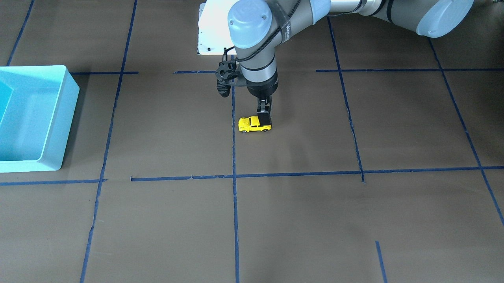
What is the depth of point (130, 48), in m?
1.015
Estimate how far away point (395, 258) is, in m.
0.756
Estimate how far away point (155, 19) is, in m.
1.082
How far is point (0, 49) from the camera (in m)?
0.982
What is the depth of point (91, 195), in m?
0.791
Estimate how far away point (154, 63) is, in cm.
100.1
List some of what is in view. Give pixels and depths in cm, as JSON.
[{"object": "teal plastic bin", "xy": [38, 103], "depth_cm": 90.1}]
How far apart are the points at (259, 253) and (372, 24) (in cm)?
100.4
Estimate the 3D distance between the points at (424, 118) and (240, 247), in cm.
76.3
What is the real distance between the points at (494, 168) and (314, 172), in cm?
59.6
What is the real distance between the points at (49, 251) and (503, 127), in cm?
148.0
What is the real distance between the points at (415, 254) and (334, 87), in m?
0.582
